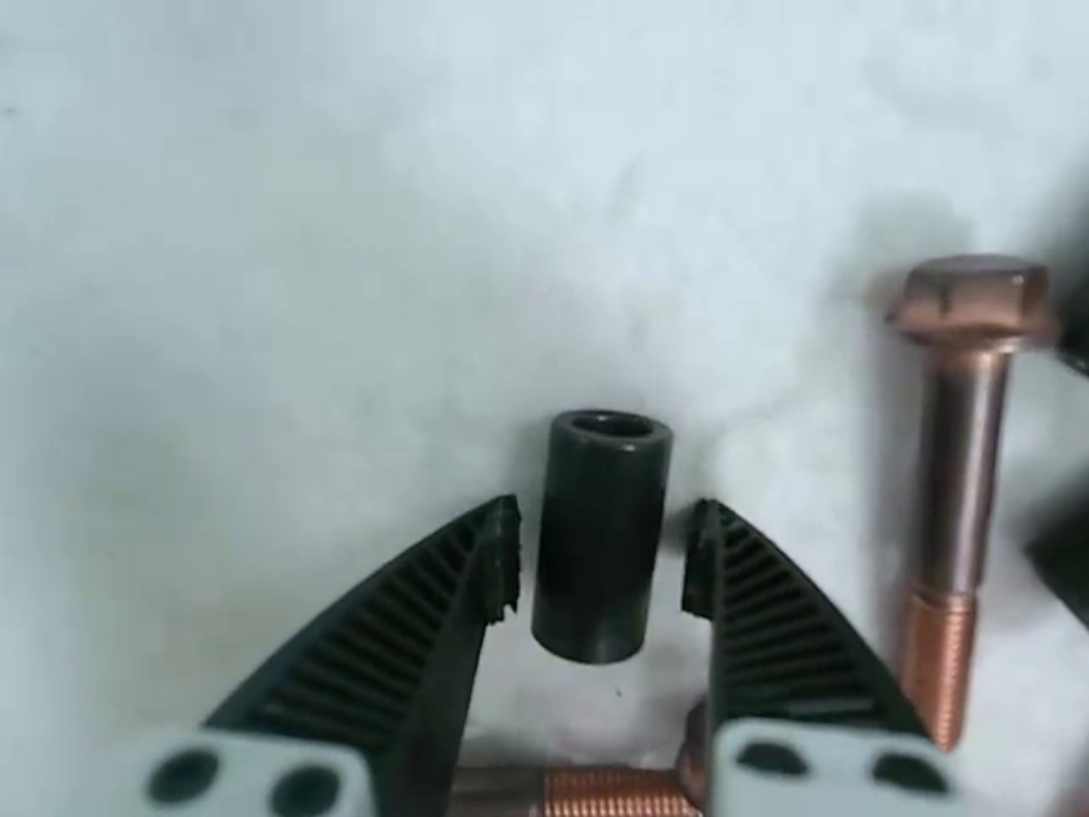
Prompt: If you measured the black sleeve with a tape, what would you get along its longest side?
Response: approx. 4.3 centimetres

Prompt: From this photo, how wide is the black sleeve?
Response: approx. 2.0 centimetres

